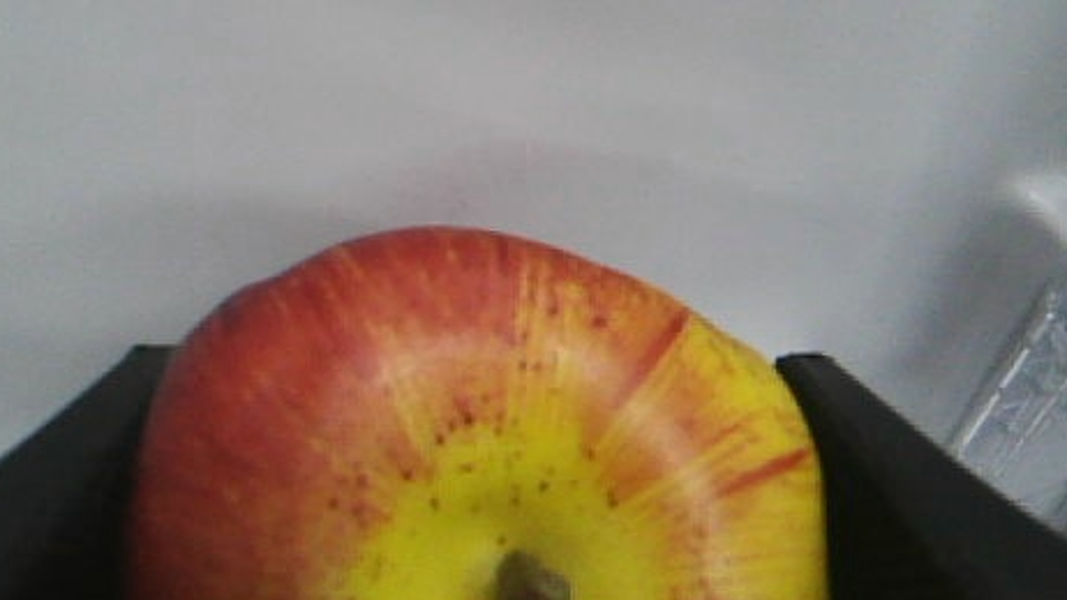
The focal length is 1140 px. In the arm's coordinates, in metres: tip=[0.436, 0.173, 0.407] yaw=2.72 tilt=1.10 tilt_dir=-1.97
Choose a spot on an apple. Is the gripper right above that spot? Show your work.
Apple: pixel (490, 508)
Where the gripper would land: (490, 436)
Gap right in the picture ≈ 0.000 m
Gap up in the picture ≈ -0.017 m
Picture right, in the arm's axes = (cos(yaw), sin(yaw)) = (cos(2.72), sin(2.72)) = (-0.912, 0.409)
Picture up, in the arm's axes = (-sin(yaw), cos(yaw)) = (-0.409, -0.912)
Move = gap right × picture right + gap up × picture up = 0.000 × (-0.912, 0.409) + (-0.017) × (-0.409, -0.912) = (0.007, 0.016) m
Goal = tip + move = (0.436, 0.173) + (0.007, 0.016) = (0.443, 0.189) m
Distance to move = √(0.007² + 0.016²) = 0.017 m
Lined up (within 0.02 m)? 0.017 < 0.02, so yes
